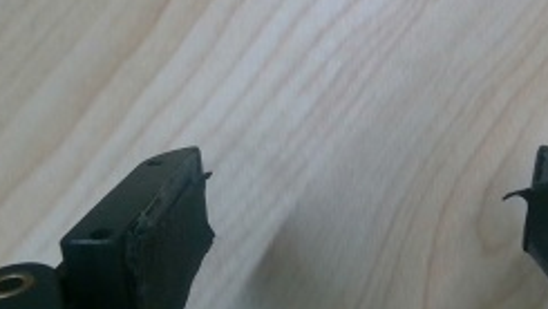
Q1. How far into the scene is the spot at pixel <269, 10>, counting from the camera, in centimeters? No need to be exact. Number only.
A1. 14

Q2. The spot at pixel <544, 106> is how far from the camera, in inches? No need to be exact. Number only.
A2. 4

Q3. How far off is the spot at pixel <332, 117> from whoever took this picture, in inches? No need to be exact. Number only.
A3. 5

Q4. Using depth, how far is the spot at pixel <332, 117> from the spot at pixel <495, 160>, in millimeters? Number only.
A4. 42

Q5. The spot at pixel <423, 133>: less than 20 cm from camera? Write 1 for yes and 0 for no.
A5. 1

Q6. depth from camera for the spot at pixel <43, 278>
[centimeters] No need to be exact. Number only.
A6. 7

